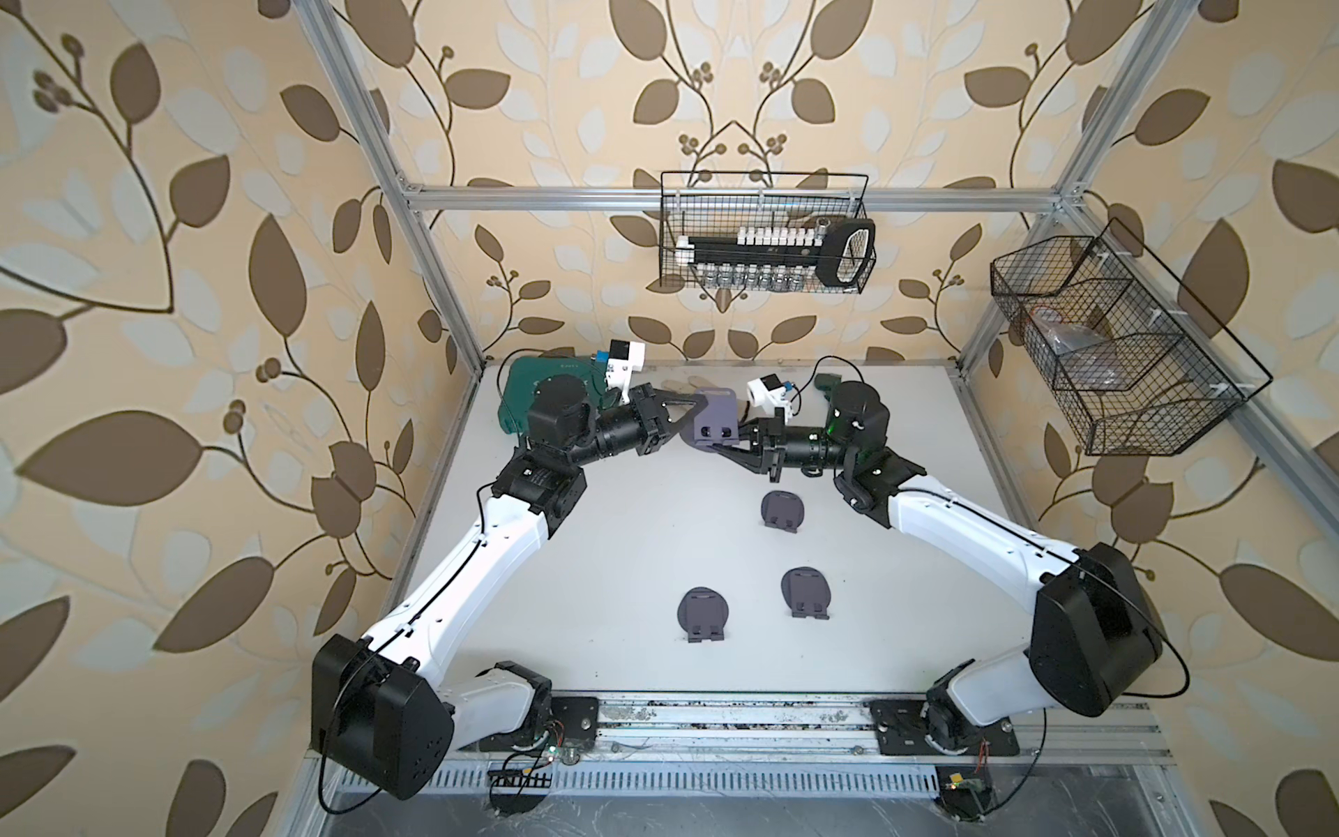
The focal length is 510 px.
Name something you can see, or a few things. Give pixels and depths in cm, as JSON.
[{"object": "grey phone stand", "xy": [805, 590], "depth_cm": 88.0}, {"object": "plastic bag in basket", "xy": [1088, 358], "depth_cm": 71.3}, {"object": "socket set in basket", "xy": [837, 252], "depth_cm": 84.0}, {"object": "aluminium front rail", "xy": [625, 730], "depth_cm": 77.1}, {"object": "grey phone stand", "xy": [702, 613], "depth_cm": 85.5}]
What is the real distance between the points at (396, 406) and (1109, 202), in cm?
129.3
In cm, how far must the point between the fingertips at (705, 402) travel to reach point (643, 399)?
10.2
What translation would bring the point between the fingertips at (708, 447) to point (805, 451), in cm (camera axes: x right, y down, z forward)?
12.4, 0.3, -3.8
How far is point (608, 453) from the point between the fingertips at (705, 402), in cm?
14.7
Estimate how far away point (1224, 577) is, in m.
0.670
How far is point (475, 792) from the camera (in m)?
0.710
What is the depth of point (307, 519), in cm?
74.4
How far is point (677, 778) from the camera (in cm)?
72.0
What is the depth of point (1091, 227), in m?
0.857
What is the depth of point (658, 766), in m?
0.728
